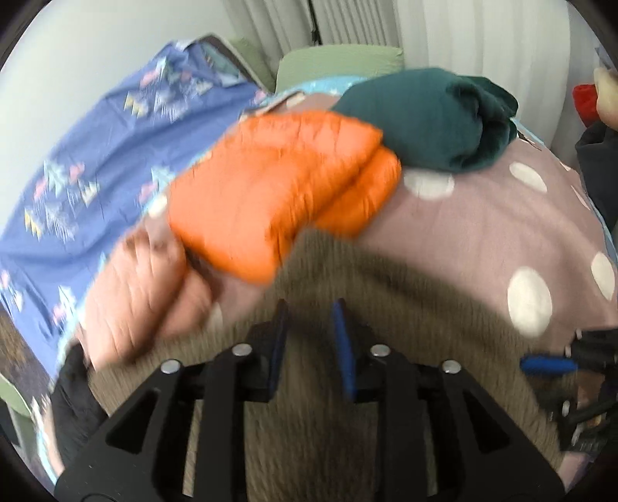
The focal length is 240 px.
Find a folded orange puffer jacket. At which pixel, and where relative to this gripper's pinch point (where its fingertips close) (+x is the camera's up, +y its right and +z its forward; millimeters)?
(278, 185), offset (93, -28, 90)

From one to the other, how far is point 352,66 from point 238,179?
29.14 inches

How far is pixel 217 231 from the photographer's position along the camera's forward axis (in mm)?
250

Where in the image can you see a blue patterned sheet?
(96, 162)

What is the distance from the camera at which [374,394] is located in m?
0.065

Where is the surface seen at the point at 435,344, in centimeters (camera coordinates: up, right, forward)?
(-5.8, 7.6, 12.0)

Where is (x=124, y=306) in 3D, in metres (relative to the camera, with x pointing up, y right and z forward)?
(-0.061, -0.194, 0.192)

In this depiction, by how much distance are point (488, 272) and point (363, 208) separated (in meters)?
0.146

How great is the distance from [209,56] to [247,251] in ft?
3.346

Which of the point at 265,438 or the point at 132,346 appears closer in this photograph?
the point at 265,438

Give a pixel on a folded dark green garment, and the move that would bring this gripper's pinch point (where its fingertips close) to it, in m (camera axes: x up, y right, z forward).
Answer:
(425, 116), offset (0.186, 0.134, 0.092)

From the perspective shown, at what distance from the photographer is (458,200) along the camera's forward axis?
0.769 ft

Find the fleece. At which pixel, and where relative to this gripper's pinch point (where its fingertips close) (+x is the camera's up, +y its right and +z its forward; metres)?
[386,309], offset (-0.003, 0.048, 0.009)

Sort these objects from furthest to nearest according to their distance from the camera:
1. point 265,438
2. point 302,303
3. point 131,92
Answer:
point 131,92, point 302,303, point 265,438

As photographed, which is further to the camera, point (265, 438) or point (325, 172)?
point (325, 172)

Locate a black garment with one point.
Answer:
(73, 397)

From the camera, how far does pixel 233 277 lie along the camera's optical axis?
0.279 metres

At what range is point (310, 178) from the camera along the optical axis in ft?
0.731

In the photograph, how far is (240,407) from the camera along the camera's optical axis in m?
0.056

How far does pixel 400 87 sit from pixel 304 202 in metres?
0.198

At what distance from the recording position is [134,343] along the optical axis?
0.614 ft

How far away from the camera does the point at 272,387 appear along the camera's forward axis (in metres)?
0.068
